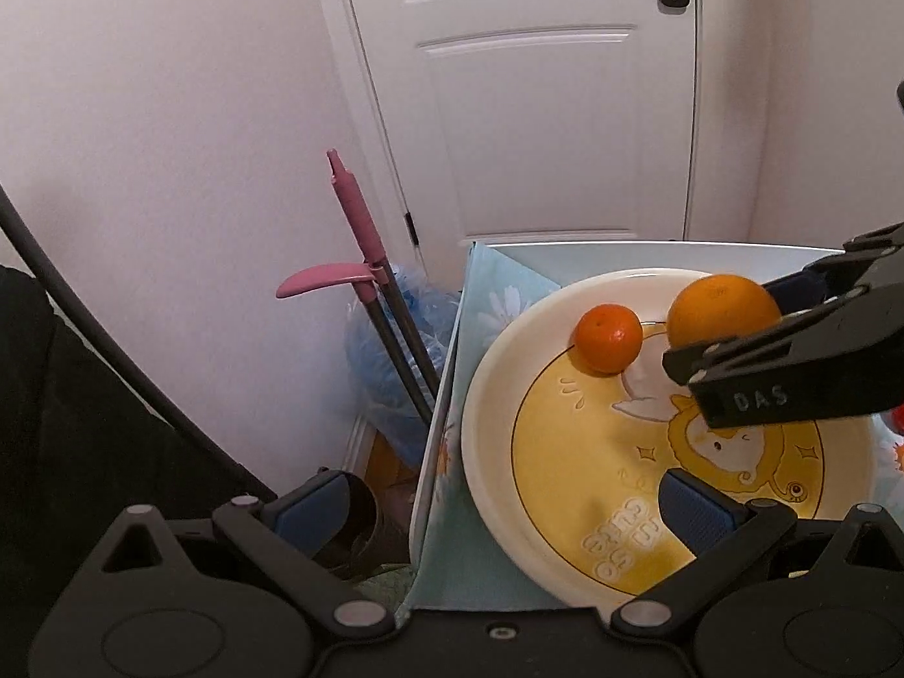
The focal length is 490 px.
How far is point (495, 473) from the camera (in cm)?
21.7
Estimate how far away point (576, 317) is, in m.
0.27
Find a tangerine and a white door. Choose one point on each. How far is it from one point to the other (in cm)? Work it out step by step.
Tangerine: at (608, 338), depth ≈ 24.9 cm
White door: at (540, 78), depth ≈ 97.8 cm
Gap across the image ≈ 64.8 cm
Depth gap = 97.8 - 24.9 = 72.9 cm
Distance = sqrt(gap across the image^2 + depth gap^2) = sqrt(64.8^2 + 72.9^2) = 97.5 cm
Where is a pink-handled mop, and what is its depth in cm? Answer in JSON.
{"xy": [355, 221], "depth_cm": 40.2}
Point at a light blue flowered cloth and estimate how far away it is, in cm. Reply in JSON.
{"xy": [455, 532], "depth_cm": 20.2}
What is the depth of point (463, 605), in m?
0.19
